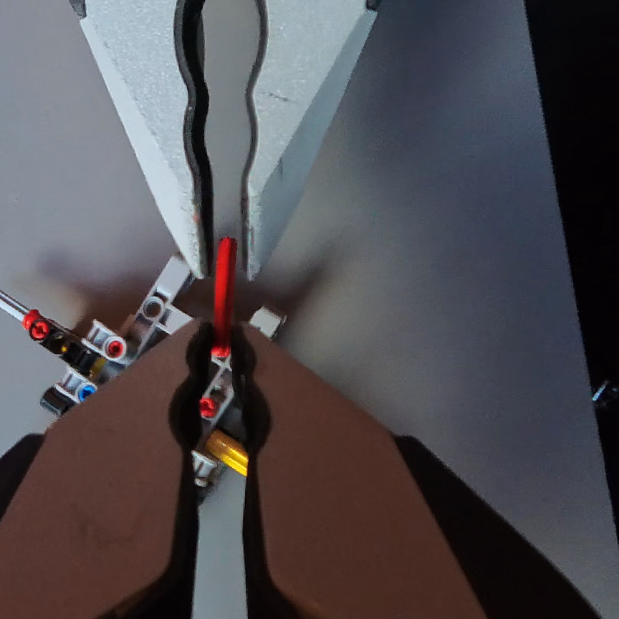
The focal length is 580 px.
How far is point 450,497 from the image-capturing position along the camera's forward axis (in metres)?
0.09

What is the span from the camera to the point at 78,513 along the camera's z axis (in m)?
0.07

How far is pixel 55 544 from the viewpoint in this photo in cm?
6.8

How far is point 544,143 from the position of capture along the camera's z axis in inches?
8.21

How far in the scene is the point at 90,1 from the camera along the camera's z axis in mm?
127

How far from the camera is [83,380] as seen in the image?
0.555 ft
